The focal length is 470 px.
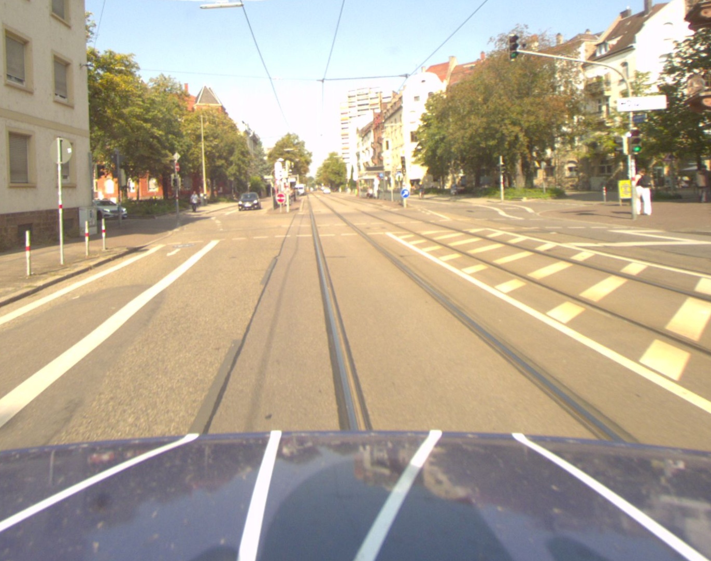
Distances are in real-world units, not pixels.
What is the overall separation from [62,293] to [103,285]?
0.76 m

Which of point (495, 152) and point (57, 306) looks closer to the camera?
point (57, 306)

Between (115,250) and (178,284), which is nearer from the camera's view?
(178,284)

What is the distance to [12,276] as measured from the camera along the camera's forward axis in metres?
9.15

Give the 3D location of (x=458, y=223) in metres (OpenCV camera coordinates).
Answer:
(3.73, -2.26, 18.73)

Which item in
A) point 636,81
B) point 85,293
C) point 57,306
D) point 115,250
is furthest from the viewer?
point 636,81

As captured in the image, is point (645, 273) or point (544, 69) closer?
point (645, 273)

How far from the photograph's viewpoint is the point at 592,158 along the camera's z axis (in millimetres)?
61691

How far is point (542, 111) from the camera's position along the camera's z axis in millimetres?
35493

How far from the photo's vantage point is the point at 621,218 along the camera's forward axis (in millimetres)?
19238

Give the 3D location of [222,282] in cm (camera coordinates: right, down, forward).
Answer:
(-248, 4, 846)

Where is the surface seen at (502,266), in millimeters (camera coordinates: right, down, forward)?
(2697, -339, 9725)

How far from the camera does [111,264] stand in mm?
11474

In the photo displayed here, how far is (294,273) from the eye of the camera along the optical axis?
367 inches

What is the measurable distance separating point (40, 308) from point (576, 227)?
1574 centimetres

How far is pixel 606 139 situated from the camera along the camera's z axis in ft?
167

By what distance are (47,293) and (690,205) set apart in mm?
25363

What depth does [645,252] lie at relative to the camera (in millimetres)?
11155

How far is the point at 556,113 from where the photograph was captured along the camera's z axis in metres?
39.2

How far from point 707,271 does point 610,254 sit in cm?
207

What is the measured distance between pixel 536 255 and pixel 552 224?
26.6 ft

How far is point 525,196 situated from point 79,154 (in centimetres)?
2946

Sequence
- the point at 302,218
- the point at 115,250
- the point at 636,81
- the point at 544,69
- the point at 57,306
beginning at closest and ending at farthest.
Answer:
the point at 57,306 < the point at 115,250 < the point at 302,218 < the point at 544,69 < the point at 636,81
